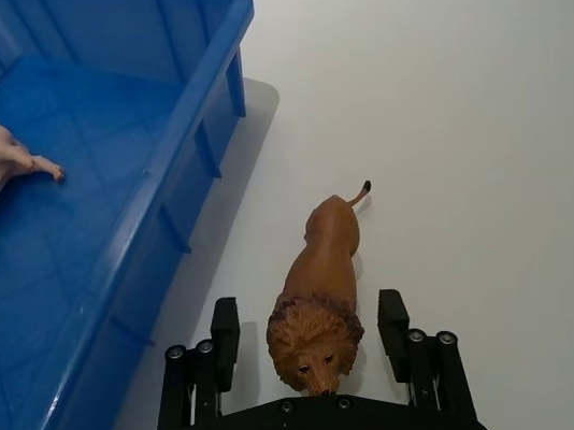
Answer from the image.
The spot at (87, 59) appears at a camera distance of 0.269 m.
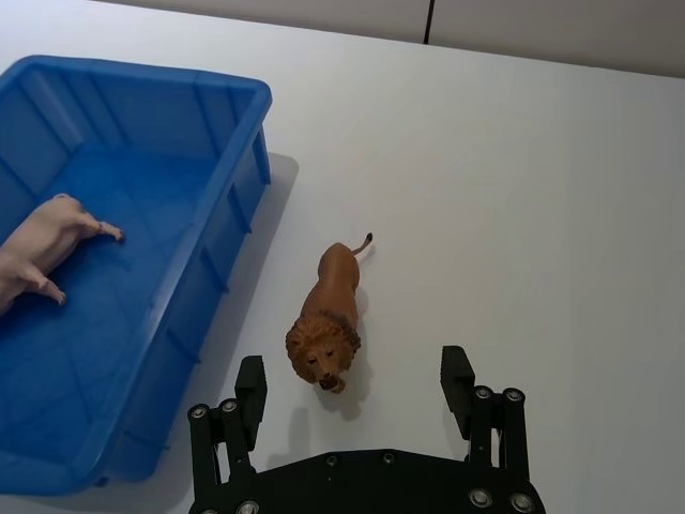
The spot at (231, 218) appears at a camera distance of 0.255 m.
